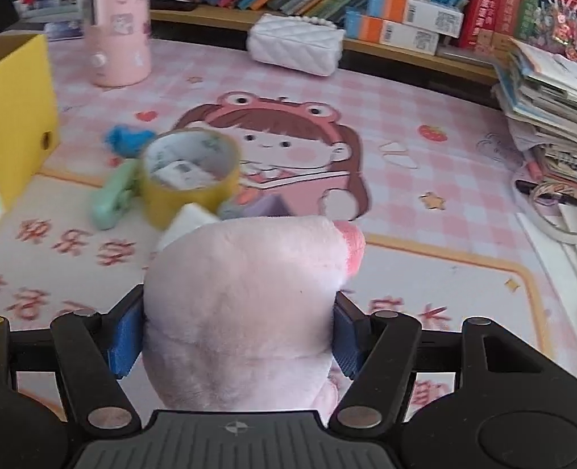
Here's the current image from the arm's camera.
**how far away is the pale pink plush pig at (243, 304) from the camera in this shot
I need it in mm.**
109 millimeters.

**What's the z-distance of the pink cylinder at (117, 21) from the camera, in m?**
0.415 meters.

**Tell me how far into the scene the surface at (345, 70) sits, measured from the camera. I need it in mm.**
584 millimeters.

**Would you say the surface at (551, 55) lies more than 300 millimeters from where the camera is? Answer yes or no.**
Yes.

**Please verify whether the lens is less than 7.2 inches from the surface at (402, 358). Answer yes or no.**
Yes.

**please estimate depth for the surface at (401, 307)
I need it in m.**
0.291 meters.

